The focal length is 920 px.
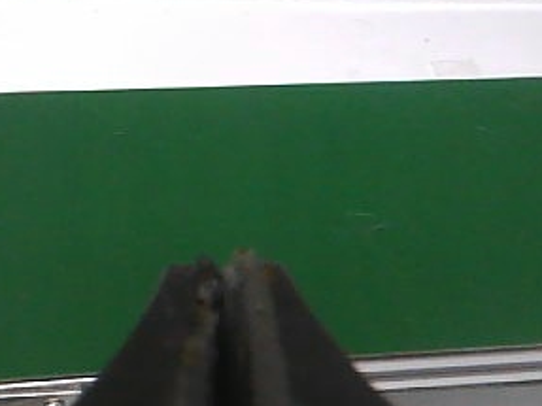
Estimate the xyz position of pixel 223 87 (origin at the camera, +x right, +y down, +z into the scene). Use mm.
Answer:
(-22, -54, 430)

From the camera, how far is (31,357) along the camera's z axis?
1.066 feet

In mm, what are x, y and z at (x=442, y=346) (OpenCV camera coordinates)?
(62, 51, 347)

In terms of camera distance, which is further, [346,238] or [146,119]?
[146,119]

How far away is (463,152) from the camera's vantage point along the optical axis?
0.42 metres

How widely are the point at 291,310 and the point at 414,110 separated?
0.34 m

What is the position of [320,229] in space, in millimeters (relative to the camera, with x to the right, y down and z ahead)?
(20, 10, 378)

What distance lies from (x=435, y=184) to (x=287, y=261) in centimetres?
7.9

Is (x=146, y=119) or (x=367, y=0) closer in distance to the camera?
(x=146, y=119)

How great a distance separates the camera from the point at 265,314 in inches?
4.09

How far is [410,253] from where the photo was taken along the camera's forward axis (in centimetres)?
37.4

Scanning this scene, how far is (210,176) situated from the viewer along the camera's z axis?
392 millimetres

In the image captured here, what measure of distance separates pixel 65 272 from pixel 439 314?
5.55 inches

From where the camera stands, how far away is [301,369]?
0.09m

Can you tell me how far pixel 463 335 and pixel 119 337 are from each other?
125 millimetres

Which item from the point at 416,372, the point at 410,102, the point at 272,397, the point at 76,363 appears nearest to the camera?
the point at 272,397

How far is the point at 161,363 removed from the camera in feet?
0.30

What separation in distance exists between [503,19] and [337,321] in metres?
0.34

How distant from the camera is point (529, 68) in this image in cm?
57.8

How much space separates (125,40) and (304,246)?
239mm

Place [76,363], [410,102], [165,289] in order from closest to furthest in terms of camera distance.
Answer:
[165,289], [76,363], [410,102]

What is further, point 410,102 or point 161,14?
point 161,14

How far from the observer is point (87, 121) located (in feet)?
1.33
